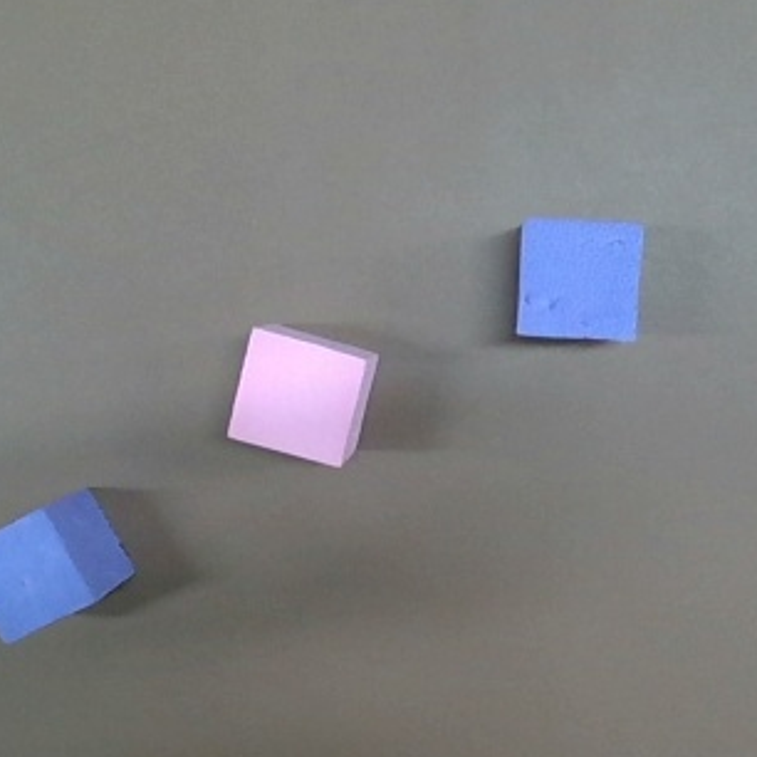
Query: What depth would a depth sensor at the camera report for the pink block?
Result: 49.5 centimetres
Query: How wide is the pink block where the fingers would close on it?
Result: 6.6 centimetres
